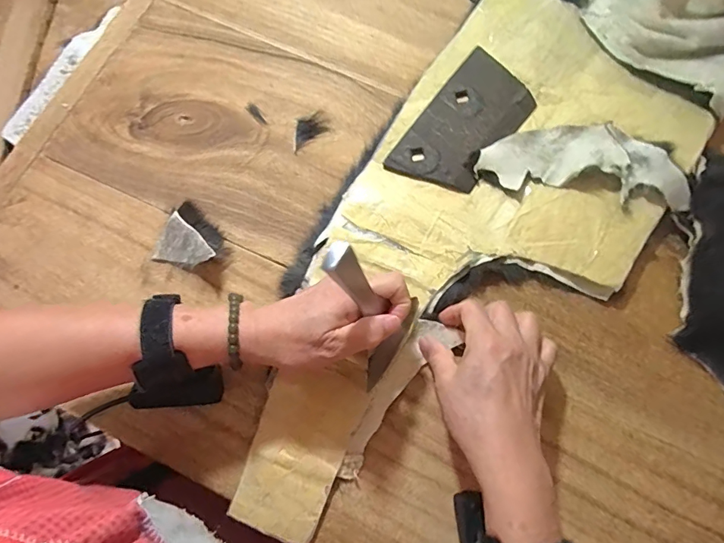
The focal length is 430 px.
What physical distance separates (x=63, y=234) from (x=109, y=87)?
0.172 m

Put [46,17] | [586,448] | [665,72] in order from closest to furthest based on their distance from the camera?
[586,448] → [665,72] → [46,17]

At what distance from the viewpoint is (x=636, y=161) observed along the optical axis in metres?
0.407

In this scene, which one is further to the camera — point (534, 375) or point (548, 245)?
point (548, 245)

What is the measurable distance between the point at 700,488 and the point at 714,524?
0.028m

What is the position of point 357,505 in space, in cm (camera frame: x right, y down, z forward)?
(-0.4, 19.9, 36.4)

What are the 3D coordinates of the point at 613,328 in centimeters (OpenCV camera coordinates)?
(23.5, 5.3, 40.0)

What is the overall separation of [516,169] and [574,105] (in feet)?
0.340

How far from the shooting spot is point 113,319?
1.009 feet

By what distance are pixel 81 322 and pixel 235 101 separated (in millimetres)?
284

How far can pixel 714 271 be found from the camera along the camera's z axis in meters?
0.396

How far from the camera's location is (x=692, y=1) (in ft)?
1.484

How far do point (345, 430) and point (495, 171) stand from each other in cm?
28.8

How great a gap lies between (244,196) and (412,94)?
0.213 metres

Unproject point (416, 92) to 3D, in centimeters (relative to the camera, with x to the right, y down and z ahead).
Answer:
(5.9, -19.5, 46.7)

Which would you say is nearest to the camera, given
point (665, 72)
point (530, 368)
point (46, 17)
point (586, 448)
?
point (530, 368)

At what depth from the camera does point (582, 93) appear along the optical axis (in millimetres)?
457

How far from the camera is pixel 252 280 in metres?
0.422

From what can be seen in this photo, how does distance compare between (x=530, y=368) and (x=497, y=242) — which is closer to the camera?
(x=530, y=368)

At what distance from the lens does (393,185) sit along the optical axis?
1.415ft

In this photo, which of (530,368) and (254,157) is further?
(254,157)

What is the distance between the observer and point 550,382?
376 millimetres

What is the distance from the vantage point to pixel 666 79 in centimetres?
44.5
